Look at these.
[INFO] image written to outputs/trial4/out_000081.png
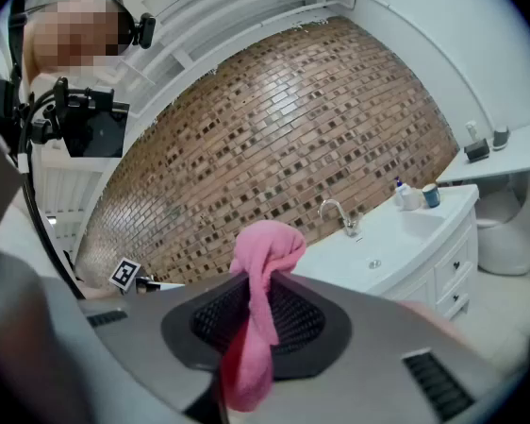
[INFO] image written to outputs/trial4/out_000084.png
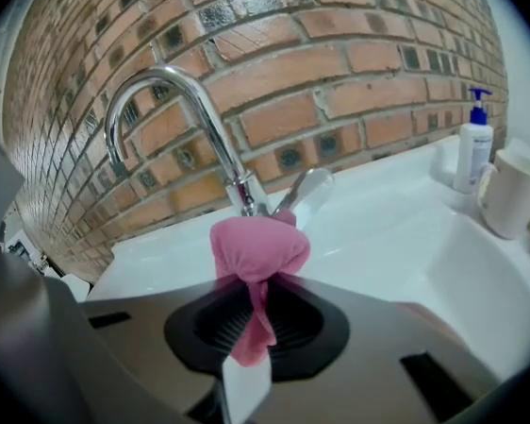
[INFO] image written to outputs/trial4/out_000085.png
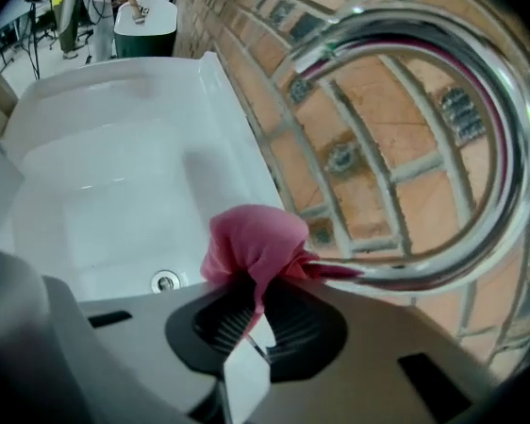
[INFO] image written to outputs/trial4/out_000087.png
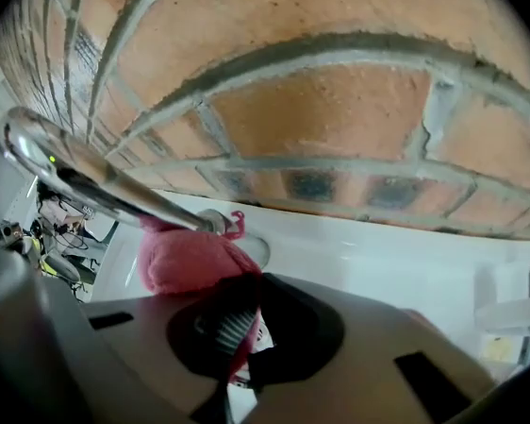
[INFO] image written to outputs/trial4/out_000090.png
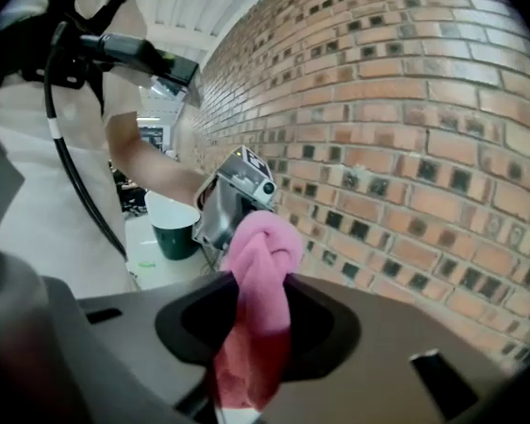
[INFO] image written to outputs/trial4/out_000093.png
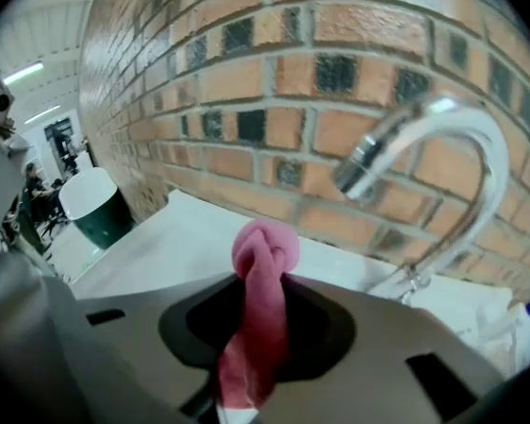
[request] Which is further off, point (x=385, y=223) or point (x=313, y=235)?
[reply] point (x=313, y=235)
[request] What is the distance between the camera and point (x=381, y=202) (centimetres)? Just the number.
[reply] 15.0
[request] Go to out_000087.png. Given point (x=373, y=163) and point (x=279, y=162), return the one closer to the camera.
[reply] point (x=373, y=163)
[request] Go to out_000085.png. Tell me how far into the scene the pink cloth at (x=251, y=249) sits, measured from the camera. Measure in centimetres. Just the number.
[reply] 10.5
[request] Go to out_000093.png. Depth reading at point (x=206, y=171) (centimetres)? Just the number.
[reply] 26.1
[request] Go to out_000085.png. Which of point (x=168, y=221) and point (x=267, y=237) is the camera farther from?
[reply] point (x=168, y=221)
